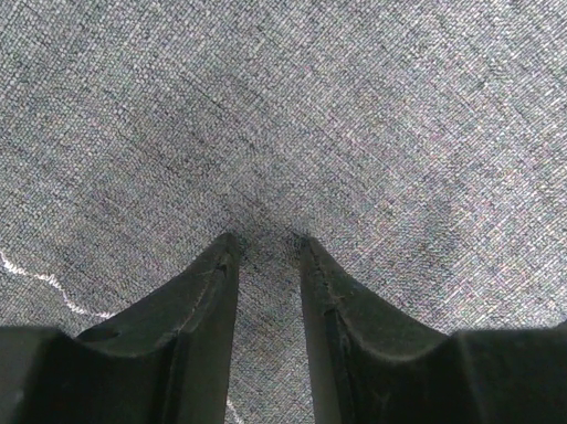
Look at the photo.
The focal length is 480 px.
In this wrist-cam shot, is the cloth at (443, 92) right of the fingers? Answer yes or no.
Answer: Yes
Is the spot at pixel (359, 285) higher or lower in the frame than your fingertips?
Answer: Lower
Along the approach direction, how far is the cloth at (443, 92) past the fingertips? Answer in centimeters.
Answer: Approx. 2.0cm
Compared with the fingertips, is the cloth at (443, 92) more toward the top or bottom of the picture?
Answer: Top
